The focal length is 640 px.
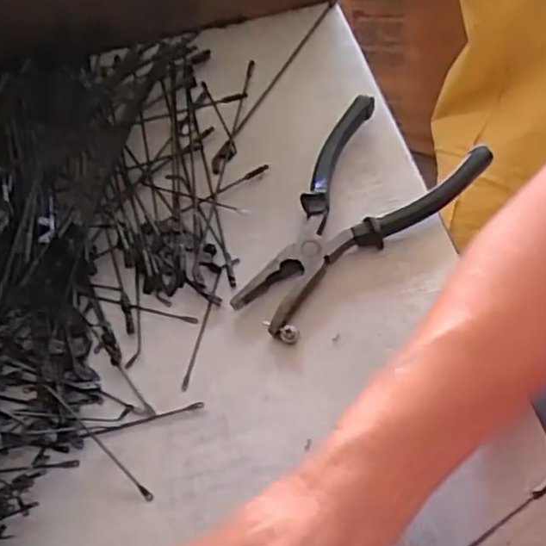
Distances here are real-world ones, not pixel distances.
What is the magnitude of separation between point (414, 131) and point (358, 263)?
102.6 cm

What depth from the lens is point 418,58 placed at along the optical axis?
1.215 meters

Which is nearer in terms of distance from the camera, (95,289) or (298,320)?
(298,320)

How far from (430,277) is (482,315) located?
4.27 inches

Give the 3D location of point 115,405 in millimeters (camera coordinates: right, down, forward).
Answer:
(-81, 70, 347)

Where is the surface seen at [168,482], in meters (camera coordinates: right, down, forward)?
(-0.050, 0.103, 0.319)

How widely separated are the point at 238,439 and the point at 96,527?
0.249ft

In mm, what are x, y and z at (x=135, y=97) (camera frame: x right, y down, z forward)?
(-89, -115, 443)

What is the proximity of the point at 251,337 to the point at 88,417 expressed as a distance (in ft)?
0.305

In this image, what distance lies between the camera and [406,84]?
124.0 centimetres

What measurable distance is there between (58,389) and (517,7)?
88.2 centimetres

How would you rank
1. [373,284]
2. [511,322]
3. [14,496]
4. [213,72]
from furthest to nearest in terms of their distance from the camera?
[213,72] → [373,284] → [14,496] → [511,322]

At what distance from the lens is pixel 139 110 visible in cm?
44.0

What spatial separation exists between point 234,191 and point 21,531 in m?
0.223

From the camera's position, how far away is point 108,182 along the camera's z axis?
0.427 metres

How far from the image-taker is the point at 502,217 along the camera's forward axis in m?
0.294

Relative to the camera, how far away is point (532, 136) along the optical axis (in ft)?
3.335

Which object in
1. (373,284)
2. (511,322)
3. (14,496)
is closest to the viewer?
(511,322)

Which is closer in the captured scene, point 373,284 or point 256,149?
point 373,284

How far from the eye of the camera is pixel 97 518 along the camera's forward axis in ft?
1.034

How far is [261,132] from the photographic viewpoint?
446mm

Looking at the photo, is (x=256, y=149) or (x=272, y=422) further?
(x=256, y=149)

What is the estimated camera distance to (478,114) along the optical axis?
3.728 feet
